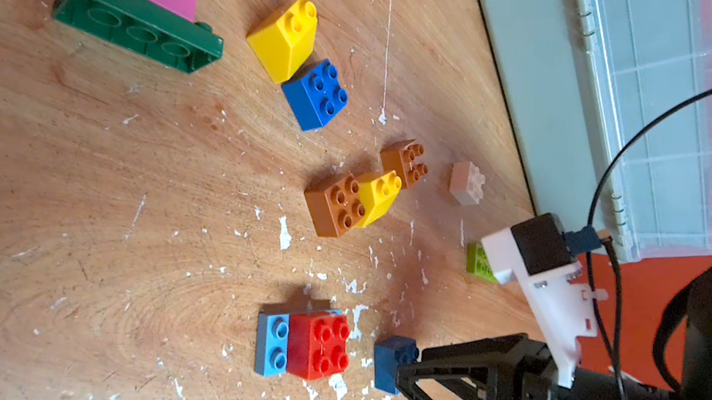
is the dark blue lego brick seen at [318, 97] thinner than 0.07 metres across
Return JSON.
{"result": true}
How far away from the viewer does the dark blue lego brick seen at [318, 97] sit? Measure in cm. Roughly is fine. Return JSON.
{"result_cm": 26}
